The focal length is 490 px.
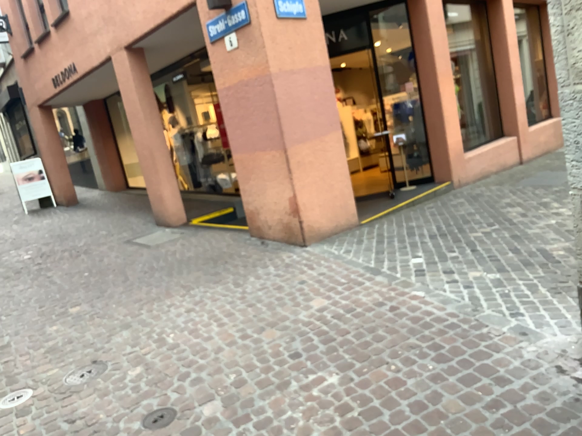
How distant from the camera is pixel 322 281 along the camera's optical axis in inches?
161

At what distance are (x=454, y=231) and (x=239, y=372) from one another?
2.97m

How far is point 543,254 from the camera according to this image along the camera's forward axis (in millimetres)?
3949

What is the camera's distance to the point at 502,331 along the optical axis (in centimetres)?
275

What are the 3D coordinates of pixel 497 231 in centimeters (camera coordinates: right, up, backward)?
(207, -13, -476)

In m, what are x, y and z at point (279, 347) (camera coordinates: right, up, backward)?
(-0.04, -0.82, -3.10)

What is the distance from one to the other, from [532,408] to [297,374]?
118 centimetres

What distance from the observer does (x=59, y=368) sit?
3422 millimetres

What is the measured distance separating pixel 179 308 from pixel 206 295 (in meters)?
0.28

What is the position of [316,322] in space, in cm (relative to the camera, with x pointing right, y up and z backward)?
(21, -72, -335)

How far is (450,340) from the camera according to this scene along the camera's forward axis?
276cm

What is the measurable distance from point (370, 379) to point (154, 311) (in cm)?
220

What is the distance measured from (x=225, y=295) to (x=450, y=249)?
6.68ft

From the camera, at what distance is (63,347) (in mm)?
3758

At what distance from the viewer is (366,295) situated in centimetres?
363

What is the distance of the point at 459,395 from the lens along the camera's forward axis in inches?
90.0

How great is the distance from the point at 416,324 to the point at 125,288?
9.91 ft

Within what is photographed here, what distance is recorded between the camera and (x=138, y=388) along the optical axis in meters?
2.95
